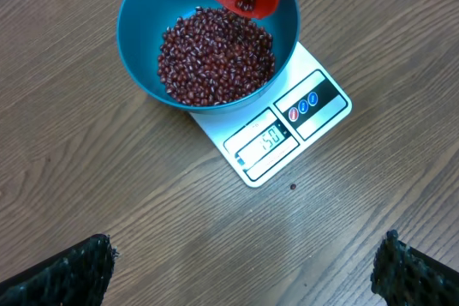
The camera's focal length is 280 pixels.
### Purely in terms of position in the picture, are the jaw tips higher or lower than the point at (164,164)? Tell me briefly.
In the picture, the jaw tips appear lower than the point at (164,164).

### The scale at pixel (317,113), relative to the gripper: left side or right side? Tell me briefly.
I'd say right.

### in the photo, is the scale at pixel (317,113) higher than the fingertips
Yes.

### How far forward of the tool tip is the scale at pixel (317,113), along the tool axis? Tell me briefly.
I'd say 23.0cm.

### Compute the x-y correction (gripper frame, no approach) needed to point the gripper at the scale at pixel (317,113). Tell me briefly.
The gripper should go 7.7cm right and 2.6cm down.

